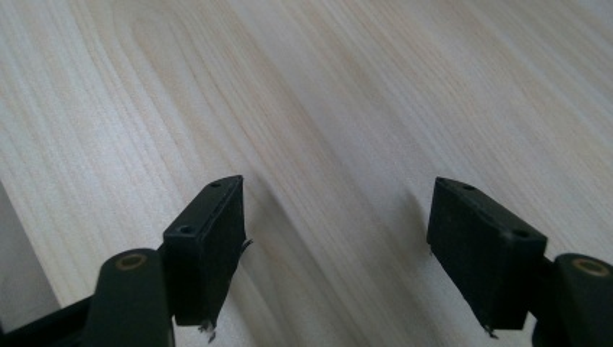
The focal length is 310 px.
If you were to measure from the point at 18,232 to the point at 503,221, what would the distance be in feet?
0.493

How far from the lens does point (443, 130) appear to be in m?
0.117

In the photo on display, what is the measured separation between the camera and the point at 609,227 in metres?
0.111

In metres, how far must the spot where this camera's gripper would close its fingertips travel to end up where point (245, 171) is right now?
0.032

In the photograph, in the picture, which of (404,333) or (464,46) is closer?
(404,333)

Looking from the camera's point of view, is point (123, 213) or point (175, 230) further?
point (123, 213)

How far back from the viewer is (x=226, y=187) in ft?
0.280

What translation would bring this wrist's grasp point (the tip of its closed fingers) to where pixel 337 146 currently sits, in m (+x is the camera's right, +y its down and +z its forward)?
(0.003, -0.018, 0.003)

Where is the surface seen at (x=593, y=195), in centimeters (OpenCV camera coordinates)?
(10.5, 0.8, 11.3)

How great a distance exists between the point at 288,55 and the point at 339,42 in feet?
0.068

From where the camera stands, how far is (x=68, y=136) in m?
0.115

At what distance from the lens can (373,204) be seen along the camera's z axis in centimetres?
11.1

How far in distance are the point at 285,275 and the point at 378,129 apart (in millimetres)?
62

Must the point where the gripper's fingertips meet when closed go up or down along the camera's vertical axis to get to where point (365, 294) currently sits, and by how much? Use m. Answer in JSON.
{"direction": "down", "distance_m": 0.032}

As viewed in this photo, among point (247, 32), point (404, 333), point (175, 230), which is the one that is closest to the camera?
point (175, 230)

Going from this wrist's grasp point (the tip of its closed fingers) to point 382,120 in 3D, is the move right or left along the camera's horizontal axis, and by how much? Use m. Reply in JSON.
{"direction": "right", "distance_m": 0.020}

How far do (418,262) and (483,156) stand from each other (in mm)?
46

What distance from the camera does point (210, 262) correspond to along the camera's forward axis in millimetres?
69

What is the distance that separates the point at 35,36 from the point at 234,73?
81mm

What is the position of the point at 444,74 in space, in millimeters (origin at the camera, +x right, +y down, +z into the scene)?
(54, -39, 122)

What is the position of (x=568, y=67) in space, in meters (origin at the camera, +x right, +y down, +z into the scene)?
(0.105, -0.042, 0.123)

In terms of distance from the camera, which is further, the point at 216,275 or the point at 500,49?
the point at 500,49

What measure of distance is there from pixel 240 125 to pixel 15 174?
0.272 feet

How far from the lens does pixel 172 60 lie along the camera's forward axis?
12.1 centimetres

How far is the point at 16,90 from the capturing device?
0.119 meters

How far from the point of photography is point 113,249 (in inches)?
4.23

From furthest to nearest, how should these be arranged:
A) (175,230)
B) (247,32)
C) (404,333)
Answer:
(247,32) → (404,333) → (175,230)
